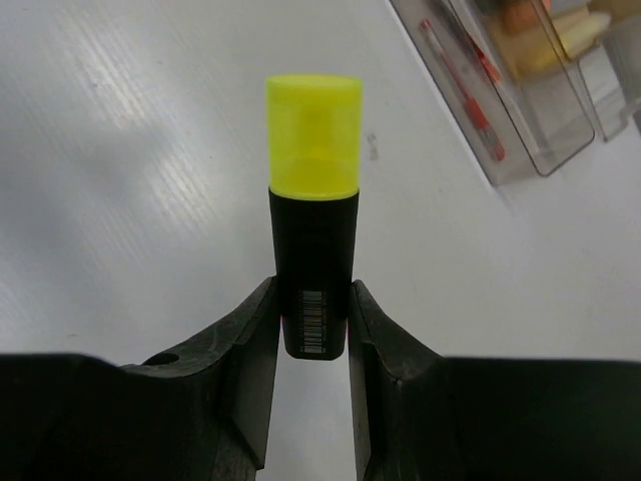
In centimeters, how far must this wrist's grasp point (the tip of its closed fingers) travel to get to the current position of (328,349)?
2.4

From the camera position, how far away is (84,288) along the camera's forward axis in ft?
0.908

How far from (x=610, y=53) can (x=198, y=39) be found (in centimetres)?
44.4

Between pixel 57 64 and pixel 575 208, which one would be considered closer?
pixel 57 64

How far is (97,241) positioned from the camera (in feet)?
0.918

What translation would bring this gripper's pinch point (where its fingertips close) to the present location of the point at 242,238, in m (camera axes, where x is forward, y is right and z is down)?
(0.163, -0.063, -0.018)

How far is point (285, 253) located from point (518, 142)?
35.2 cm

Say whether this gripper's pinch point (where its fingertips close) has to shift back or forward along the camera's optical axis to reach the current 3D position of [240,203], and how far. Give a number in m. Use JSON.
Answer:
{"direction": "forward", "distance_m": 0.163}

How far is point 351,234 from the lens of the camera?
127mm

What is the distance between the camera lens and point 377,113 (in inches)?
13.79

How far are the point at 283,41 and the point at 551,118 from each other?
0.263 m

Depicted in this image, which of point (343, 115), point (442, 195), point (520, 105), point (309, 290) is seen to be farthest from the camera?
point (520, 105)

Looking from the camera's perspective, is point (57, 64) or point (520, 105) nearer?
point (57, 64)

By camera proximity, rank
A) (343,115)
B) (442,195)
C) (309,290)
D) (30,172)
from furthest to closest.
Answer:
(442,195), (30,172), (309,290), (343,115)

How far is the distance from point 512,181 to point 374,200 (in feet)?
0.506

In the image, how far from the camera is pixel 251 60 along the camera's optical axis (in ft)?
1.038

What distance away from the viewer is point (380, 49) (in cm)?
35.2

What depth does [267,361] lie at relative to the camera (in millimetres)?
109

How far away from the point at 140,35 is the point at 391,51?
20.9 centimetres

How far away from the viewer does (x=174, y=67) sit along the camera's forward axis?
298 mm

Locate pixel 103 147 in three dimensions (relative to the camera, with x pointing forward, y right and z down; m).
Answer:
(0.282, -0.163, -0.065)

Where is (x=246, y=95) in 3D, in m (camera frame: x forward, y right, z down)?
(0.315, -0.066, -0.114)

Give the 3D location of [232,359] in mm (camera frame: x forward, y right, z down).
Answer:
(76, -19, 24)

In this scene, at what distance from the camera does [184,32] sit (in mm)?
301

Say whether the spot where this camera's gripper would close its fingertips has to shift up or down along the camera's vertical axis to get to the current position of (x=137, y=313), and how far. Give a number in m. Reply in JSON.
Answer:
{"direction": "down", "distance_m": 0.036}

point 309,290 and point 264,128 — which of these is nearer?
point 309,290

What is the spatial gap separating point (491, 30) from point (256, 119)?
0.249 m
